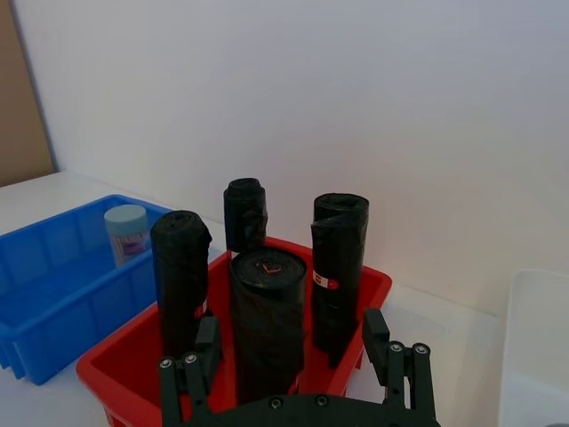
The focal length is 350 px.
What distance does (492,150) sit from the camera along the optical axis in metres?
0.355

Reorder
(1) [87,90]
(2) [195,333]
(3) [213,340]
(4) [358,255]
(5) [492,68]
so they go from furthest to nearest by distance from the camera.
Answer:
(1) [87,90] > (5) [492,68] > (4) [358,255] > (2) [195,333] > (3) [213,340]

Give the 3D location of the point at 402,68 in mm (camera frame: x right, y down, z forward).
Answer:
(127, -154, 370)

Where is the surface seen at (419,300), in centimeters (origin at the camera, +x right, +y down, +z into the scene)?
(17.1, 10.9, 43.9)

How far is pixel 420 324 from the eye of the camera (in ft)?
1.311

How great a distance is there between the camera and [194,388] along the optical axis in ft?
0.431

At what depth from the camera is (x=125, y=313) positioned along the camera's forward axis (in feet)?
1.246

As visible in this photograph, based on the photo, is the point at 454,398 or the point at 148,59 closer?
the point at 454,398

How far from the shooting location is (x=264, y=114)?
0.480 m

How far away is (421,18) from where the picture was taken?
34.5 cm

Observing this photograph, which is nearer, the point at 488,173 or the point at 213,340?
the point at 213,340

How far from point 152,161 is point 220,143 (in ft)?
0.570

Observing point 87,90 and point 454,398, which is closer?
point 454,398

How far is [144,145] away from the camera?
633mm

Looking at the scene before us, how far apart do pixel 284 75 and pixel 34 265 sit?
1.298ft

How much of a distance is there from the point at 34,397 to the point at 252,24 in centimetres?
45.9

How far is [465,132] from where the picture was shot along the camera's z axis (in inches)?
14.23

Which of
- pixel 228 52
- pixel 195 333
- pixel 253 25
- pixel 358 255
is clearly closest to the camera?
pixel 195 333

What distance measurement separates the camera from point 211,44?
0.482m

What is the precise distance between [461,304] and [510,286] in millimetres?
162

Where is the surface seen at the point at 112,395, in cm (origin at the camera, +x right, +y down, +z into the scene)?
(-11.4, 12.1, 23.2)

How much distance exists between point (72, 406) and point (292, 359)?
21.8cm

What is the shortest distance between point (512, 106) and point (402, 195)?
0.468ft
